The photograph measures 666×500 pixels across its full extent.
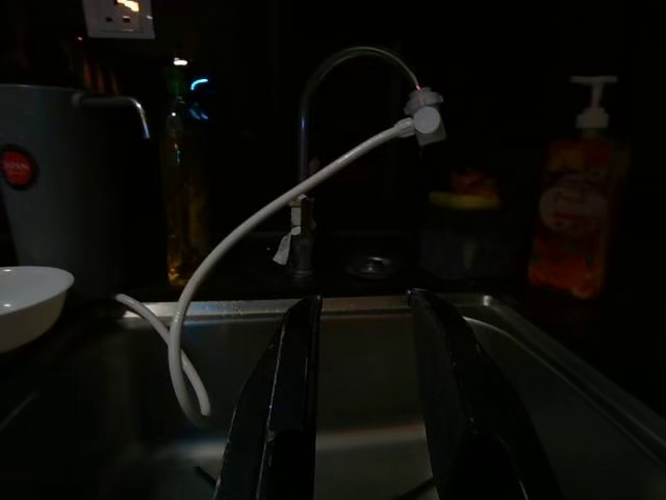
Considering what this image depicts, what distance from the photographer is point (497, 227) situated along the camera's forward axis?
590 millimetres

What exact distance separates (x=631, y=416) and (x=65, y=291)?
1.661 ft

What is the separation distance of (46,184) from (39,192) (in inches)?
0.45

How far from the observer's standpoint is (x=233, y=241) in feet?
1.43

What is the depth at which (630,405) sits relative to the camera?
1.150 ft

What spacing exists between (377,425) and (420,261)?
0.783ft

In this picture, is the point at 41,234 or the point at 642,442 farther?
the point at 41,234

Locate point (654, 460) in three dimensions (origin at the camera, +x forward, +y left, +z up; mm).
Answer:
(320, -246, -168)

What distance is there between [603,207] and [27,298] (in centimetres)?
66.3

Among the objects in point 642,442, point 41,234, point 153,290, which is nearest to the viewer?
point 642,442

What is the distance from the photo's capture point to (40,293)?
437 mm

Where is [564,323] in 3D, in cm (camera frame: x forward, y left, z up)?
(47.8, -26.7, -9.4)

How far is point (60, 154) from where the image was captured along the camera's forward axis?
44.6cm

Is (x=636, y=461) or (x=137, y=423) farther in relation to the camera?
(x=137, y=423)

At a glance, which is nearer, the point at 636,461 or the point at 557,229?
the point at 636,461

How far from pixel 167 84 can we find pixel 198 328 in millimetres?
303

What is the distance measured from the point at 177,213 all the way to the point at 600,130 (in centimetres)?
54.3

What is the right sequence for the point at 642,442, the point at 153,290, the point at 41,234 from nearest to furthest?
the point at 642,442, the point at 41,234, the point at 153,290

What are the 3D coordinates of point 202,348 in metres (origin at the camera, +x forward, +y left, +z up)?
(0.512, 0.157, -0.131)

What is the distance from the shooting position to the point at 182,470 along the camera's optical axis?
49.9cm

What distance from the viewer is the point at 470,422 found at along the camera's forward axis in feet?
0.21

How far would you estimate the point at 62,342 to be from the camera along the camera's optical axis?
43.5cm

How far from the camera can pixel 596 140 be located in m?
0.52
